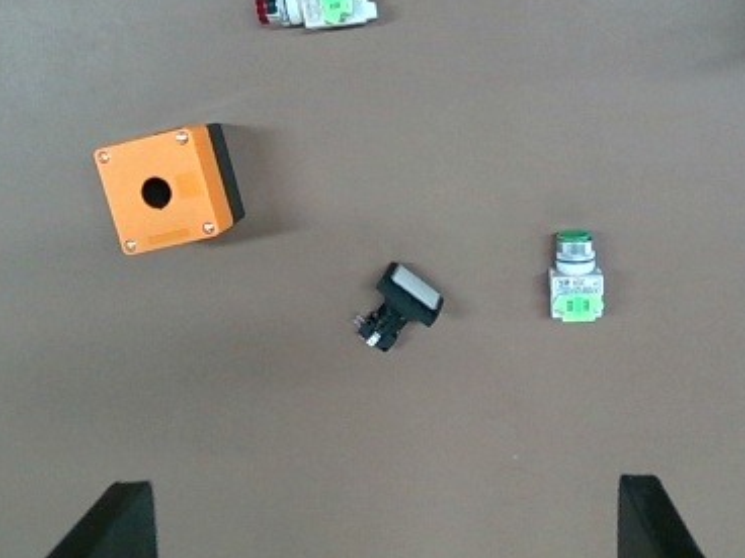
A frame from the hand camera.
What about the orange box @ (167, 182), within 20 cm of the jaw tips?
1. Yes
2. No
2.
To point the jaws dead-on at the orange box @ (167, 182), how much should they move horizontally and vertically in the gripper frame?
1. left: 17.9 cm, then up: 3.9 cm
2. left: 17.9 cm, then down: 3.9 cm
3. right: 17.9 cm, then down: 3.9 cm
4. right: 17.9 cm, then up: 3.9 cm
1.
